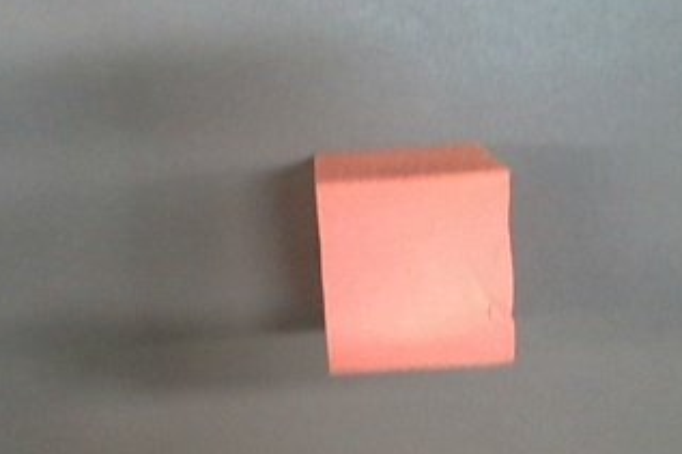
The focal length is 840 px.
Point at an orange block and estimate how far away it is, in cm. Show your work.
Pixel: (411, 220)
Endpoints: (320, 264), (511, 252)
Apparent span = √((511 - 320)² + (264 - 252)²) = 191 px
True span ≈ 6.1 cm
Depth = focal length · true span / apparent span = 840 · 6.1 / 191 = 26.8 cm
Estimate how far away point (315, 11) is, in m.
0.300
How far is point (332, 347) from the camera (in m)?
0.276
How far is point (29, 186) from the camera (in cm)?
32.7
